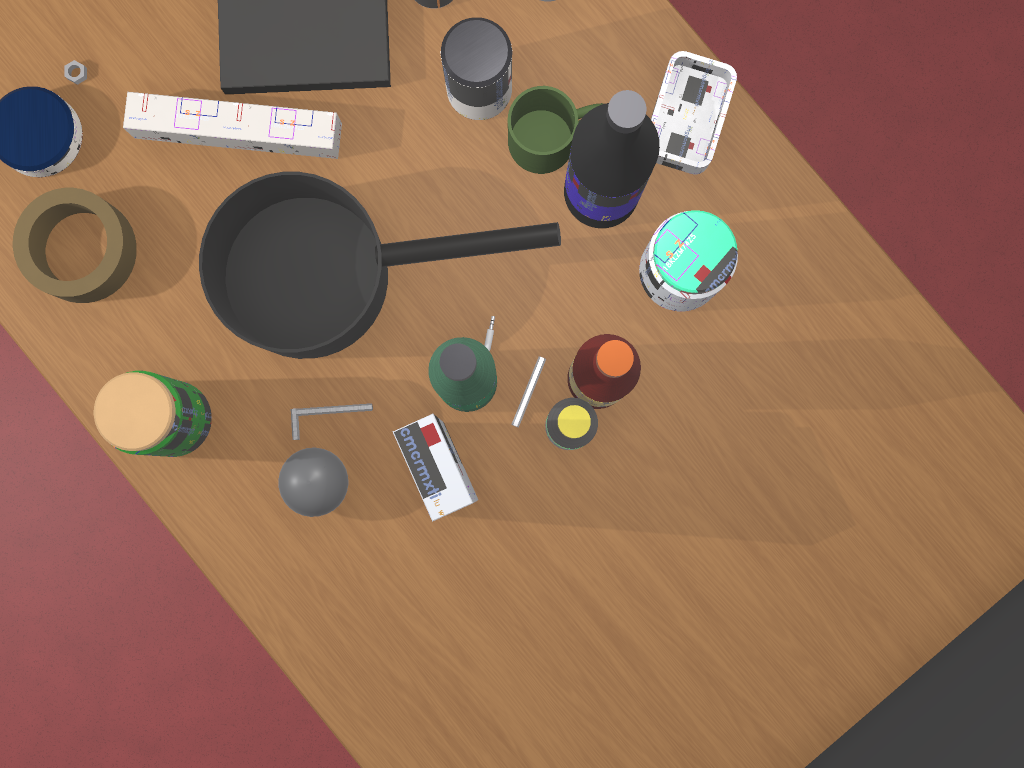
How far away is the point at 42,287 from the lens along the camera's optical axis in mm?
1297

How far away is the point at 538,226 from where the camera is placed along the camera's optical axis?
4.034 feet

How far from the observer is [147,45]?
1.36m

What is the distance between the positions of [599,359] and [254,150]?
0.46 metres

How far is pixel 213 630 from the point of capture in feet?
6.92

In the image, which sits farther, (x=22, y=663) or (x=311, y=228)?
(x=22, y=663)

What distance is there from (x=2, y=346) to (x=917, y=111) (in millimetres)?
1510

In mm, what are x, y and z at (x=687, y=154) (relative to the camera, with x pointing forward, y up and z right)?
(1352, 230, 176)

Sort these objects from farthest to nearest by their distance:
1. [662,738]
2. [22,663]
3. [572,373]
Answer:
1. [22,663]
2. [662,738]
3. [572,373]

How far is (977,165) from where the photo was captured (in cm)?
216.2

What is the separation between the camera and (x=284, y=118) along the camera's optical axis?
1.31 m

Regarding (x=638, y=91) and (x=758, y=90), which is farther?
(x=758, y=90)

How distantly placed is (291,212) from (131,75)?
216 mm

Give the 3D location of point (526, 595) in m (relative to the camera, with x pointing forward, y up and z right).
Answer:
(1.324, -0.208, 0.014)

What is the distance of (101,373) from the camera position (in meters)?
1.34

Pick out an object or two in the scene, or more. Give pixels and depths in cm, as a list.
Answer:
- box (435, 466): 114.8 cm

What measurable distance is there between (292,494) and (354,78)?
415mm

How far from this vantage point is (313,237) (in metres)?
1.34
